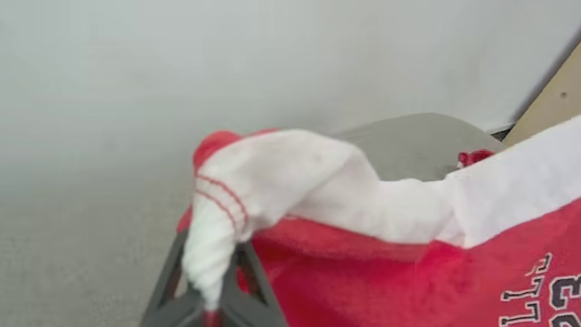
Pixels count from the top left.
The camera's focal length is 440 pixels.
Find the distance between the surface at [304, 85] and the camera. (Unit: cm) About 69.9 centimeters.
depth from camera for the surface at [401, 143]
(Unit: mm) About 582 millimeters.
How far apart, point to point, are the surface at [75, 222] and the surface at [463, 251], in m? About 0.269 meters.
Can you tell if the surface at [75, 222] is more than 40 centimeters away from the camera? Nope.
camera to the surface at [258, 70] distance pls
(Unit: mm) About 616 millimeters.
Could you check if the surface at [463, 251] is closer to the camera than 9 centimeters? Nope.
